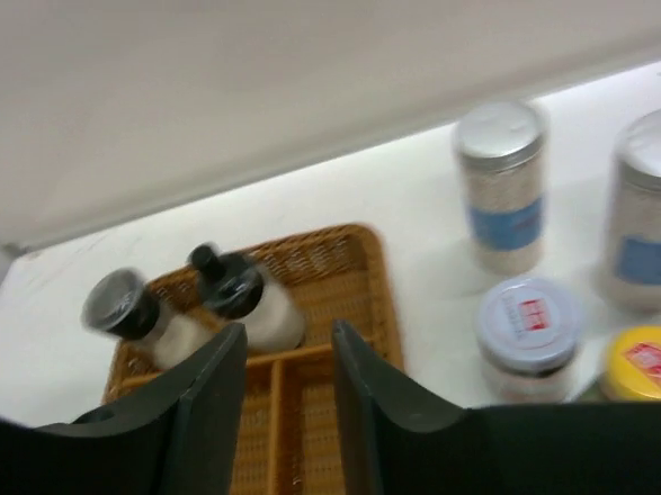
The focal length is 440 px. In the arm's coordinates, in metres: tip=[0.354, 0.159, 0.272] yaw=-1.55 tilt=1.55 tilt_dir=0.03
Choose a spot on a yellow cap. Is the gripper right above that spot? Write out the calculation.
Yellow cap: pixel (632, 379)
Going straight down, the gripper lands at: (441, 491)
Gap right in the picture: about 0.104 m
Gap up in the picture: about -0.010 m (measured parallel to the ground, though from here the point appears above the landing spot)
Picture right, in the arm's axes = (cos(yaw), sin(yaw)) = (cos(-1.55), sin(-1.55)) = (0.021, -1.000)
Picture up, in the arm's axes = (-sin(yaw), cos(yaw)) = (1.000, 0.021)
Move = gap right * picture right + gap up * picture up = 0.104 * (0.021, -1.000) + (-0.010) * (1.000, 0.021) = (-0.008, -0.104) m
Target = tip + move = (0.354, 0.159) + (-0.008, -0.104) = (0.346, 0.055) m
Length of the move = sqrt((-0.008)^2 + (-0.104)^2) = 0.104 m
Lined up (within 0.02 m)? 0.104 >= 0.02, so no
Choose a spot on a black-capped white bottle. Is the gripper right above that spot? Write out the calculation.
Black-capped white bottle: pixel (237, 287)
Going straight down, the gripper lands at: (441, 491)
Gap right in the picture: about -0.111 m
Gap up in the picture: about 0.139 m
Picture right, in the arm's axes = (cos(yaw), sin(yaw)) = (cos(-1.55), sin(-1.55)) = (0.021, -1.000)
Picture up, in the arm's axes = (-sin(yaw), cos(yaw)) = (1.000, 0.021)
Move = gap right * picture right + gap up * picture up = -0.111 * (0.021, -1.000) + 0.139 * (1.000, 0.021) = (0.137, 0.114) m
Target = tip + move = (0.354, 0.159) + (0.137, 0.114) = (0.491, 0.273) m
Length of the move = sqrt(0.137^2 + 0.114^2) = 0.178 m
Lined up (within 0.02 m)? 0.178 >= 0.02, so no
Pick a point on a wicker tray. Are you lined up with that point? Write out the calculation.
Wicker tray: pixel (286, 488)
Going straight down, the gripper lands at: (441, 491)
Gap right in the picture: about -0.109 m
Gap up in the picture: about 0.005 m
Picture right, in the arm's axes = (cos(yaw), sin(yaw)) = (cos(-1.55), sin(-1.55)) = (0.021, -1.000)
Picture up, in the arm's axes = (-sin(yaw), cos(yaw)) = (1.000, 0.021)
Move = gap right * picture right + gap up * picture up = -0.109 * (0.021, -1.000) + 0.005 * (1.000, 0.021) = (0.003, 0.109) m
Target = tip + move = (0.354, 0.159) + (0.003, 0.109) = (0.357, 0.268) m
Length of the move = sqrt(0.003^2 + 0.109^2) = 0.109 m
Lined up (within 0.02 m)? 0.109 >= 0.02, so no
